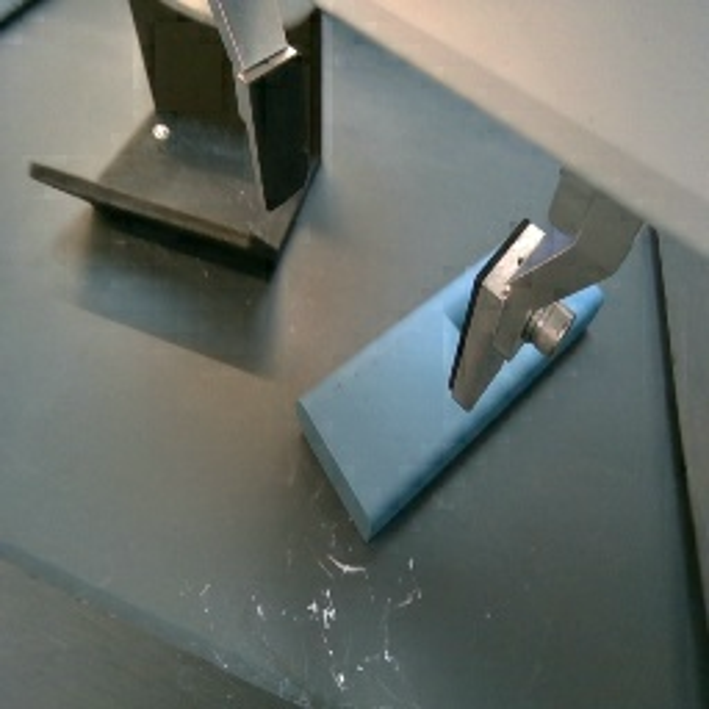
I'd like the distance from the camera to the spot at (624, 236). Give it in cm.
Close to 8.4 cm.

By how much does the camera's distance to the spot at (339, 225) exceed its distance to the spot at (602, 247)? Give it in cm.
That's about 17.0 cm.

I'm trying to tell which is farther from the camera, the spot at (621, 433) or the spot at (375, 250).
The spot at (375, 250) is further away.

Relative to the camera, is the spot at (170, 499) farther off than the spot at (546, 250)?
yes

distance from the spot at (621, 433) to the spot at (375, 250)? Give it in cm.
It's about 14.2 cm.

